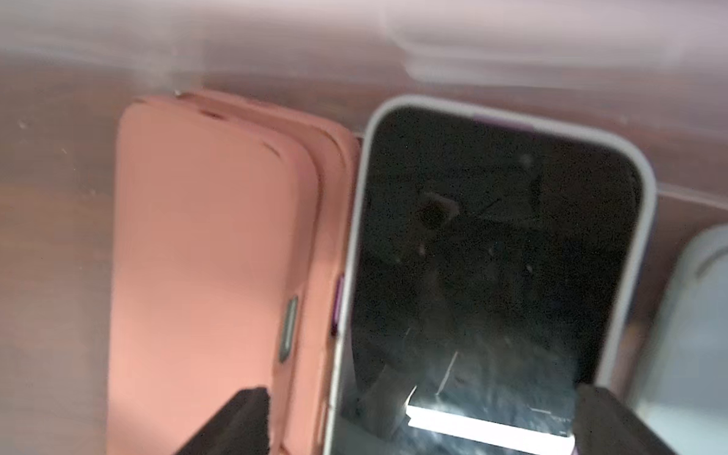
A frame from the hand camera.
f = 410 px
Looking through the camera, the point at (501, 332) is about 4.6 in away.
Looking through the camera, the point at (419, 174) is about 4.5 in away.
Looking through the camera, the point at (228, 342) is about 5.6 in away.
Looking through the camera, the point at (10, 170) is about 8.2 in away.
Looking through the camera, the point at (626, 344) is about 4.4 in away.
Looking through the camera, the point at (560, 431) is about 4.6 in away.
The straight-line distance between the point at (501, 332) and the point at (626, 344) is 1.4 in.
